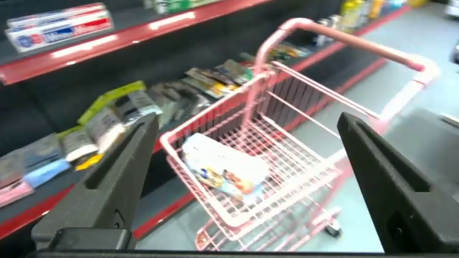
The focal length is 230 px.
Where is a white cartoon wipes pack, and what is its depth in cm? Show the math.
Position in the image: (230, 170)
Edges: (183, 152), (261, 184)
Size in the image = sqrt((261 - 183)^2 + (184 - 152)^2) = 84 px
Physical size: about 21.2 cm
Depth = focal length * physical size / size in the image = 230 * 21.2 / 84 = 58.0 cm
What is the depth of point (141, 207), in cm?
113.2
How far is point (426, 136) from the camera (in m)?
1.619
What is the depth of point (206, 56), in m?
1.214
